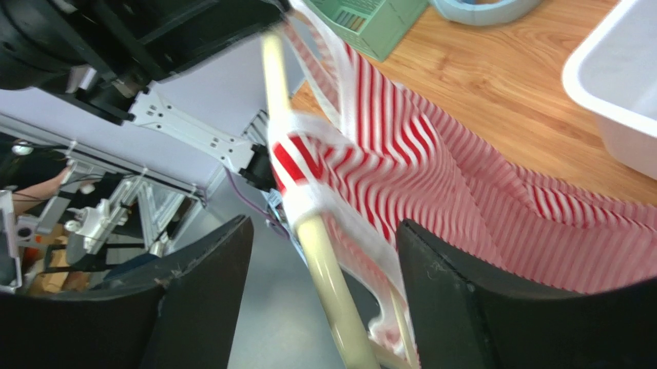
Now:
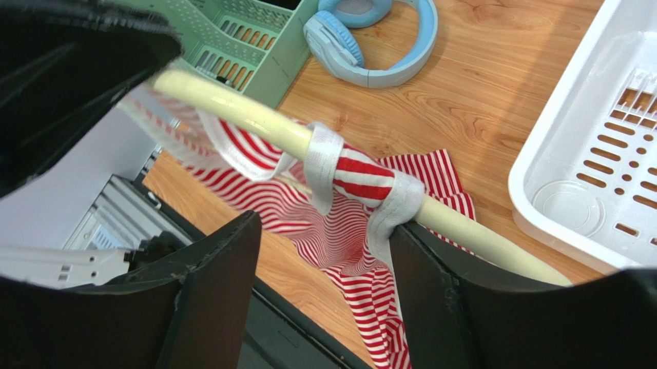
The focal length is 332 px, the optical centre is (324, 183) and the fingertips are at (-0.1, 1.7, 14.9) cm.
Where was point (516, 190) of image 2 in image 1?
[570, 75]
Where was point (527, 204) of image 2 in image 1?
[579, 89]
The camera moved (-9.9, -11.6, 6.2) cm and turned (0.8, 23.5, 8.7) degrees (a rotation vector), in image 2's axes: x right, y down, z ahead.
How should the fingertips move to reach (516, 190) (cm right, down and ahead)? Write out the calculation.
In image 1: (570, 75)
Lens distortion: small
With the camera's turn undone = (570, 75) rotated by (-0.8, -23.5, -8.7) degrees = (386, 77)
Shift in x = 386 - 516 = -130 px
Pixels from centre = 386 - 324 = 62 px
Depth = (focal length * move right - pixels from centre * move ahead) / shift = (332 * (-9.9) - 62 * 6.2) / (-130) = (-3286.8 - 384.4) / (-130) = -3671.2 / (-130) = 28.2 cm
Right of the camera ~ 16.5 cm
Down from the camera ~ 0.6 cm
From the fingertips = (right, down, depth) - fingertips = (16.5, 0.6, 28.2) - (-0.1, 1.7, 14.9) = (16.6, -1.1, 13.3) cm
Is that point where the fingertips would close? no
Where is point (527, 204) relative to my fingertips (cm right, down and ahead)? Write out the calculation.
In image 1: (579, 89)
Lens distortion: small
With the camera's turn undone = (579, 89) rotated by (-0.8, -23.5, -8.7) degrees = (394, 89)
Shift in x = 394 - 527 = -133 px
Pixels from centre = 394 - 324 = 70 px
Depth = (focal length * move right - pixels from centre * move ahead) / shift = (332 * (-9.9) - 70 * 6.2) / (-133) = (-3286.8 - 434) / (-133) = -3720.8 / (-133) = 28.0 cm
Right of the camera ~ 17.3 cm
Down from the camera ~ 1.8 cm
From the fingertips = (right, down, depth) - fingertips = (17.3, 1.8, 28.0) - (-0.1, 1.7, 14.9) = (17.4, 0.1, 13.1) cm
Is that point where the fingertips would close? no
